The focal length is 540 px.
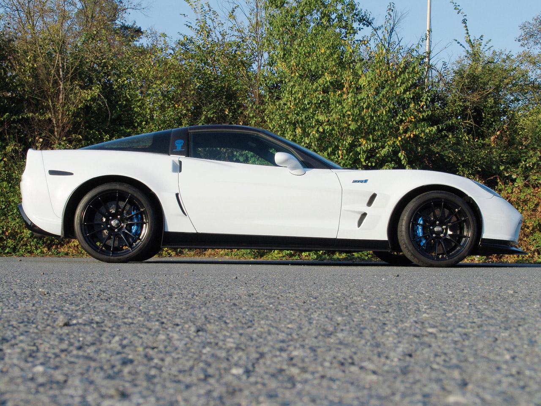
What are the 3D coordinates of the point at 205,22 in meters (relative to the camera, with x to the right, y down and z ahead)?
(-1.69, -4.69, 13.95)

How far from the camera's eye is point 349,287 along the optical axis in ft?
10.7

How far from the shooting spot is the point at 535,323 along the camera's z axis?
2.23 meters

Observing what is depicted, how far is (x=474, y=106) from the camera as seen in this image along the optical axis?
14.9m

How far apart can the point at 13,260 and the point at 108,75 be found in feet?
30.5

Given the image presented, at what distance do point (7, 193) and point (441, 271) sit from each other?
280 inches

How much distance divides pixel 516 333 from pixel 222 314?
118 cm

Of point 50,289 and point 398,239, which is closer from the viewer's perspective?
point 50,289

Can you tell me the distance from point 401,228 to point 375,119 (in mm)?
4649

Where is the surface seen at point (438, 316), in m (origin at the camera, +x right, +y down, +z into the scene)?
(0.73, 0.49, 2.34)

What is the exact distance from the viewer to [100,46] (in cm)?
1602

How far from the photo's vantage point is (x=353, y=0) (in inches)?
525

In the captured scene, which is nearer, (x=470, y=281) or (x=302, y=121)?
(x=470, y=281)

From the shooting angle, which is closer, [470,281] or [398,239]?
[470,281]

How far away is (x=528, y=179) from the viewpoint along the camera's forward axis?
33.2ft

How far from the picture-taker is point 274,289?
3115 millimetres

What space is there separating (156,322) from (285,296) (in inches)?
34.5

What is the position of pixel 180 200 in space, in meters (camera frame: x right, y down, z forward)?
(-0.83, -0.03, 4.96)

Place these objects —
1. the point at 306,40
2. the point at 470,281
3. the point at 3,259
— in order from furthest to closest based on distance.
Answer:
the point at 306,40, the point at 3,259, the point at 470,281

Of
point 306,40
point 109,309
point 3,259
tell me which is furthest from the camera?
point 306,40

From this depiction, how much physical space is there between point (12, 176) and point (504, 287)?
8.64m

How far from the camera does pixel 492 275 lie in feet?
14.0

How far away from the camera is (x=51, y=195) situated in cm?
496
